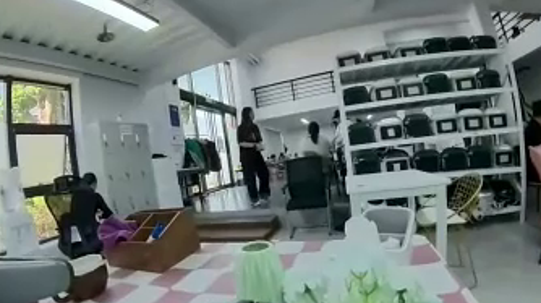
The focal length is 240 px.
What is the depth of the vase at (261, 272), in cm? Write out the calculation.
Actual size: about 4.6 cm
Edges: (235, 271), (283, 274)
Apparent size = sqrt((283 - 235)^2 + (274 - 271)^2) = 48 px
Distance = focal length * actual size / apparent size = 240 * 4.6 / 48 = 23.0 cm
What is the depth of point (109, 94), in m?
3.409
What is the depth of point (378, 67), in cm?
234.3
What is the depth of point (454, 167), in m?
2.216
